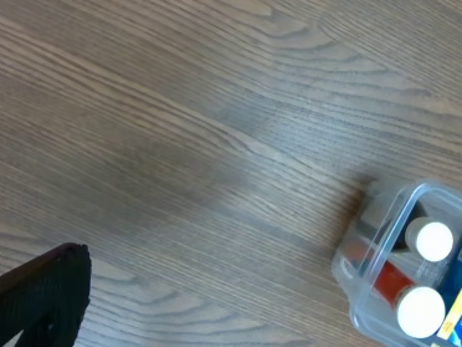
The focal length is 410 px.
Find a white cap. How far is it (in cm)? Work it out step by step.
Location: (421, 304)
Edges: (396, 312), (445, 312)
Span in pixels = 445 - 396 = 49 px
Actual span: about 3.5 cm
Distance = focal length * actual span / span in pixels = 410 * 3.5 / 49 = 29.3 cm
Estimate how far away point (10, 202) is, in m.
0.35
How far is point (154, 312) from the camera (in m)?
0.38
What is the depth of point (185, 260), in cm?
38.0
